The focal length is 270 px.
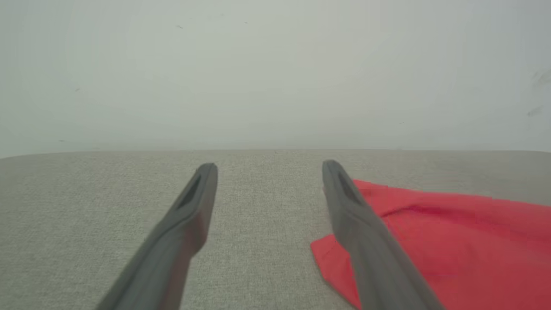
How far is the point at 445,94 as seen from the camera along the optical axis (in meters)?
0.588

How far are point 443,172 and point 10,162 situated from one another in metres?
0.631

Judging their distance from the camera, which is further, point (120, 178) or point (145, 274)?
point (120, 178)

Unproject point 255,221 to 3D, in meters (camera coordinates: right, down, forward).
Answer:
(-0.020, 0.069, 0.277)

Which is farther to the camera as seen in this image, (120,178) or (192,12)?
(192,12)

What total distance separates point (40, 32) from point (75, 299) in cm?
48.0

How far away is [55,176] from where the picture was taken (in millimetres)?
343

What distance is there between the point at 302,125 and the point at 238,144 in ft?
0.488

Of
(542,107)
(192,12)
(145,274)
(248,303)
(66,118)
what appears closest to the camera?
(145,274)

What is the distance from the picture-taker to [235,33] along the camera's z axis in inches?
18.98

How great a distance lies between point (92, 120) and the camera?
537mm

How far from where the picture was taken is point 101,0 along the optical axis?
1.430ft

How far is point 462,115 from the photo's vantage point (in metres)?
0.620

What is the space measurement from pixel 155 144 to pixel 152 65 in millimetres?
167

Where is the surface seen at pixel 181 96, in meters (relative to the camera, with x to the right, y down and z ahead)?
(-0.187, -0.116, 0.530)

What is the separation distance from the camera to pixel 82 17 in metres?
0.444

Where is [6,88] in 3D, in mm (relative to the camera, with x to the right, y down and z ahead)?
(-509, -125, 490)

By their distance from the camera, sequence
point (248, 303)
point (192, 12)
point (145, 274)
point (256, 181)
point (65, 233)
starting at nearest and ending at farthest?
point (145, 274), point (248, 303), point (65, 233), point (256, 181), point (192, 12)

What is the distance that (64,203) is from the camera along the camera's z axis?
295 millimetres

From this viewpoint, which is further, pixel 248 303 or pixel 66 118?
pixel 66 118

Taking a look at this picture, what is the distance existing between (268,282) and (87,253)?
164 mm

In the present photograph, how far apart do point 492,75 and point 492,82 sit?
1.6 centimetres

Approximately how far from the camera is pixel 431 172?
37.9 cm
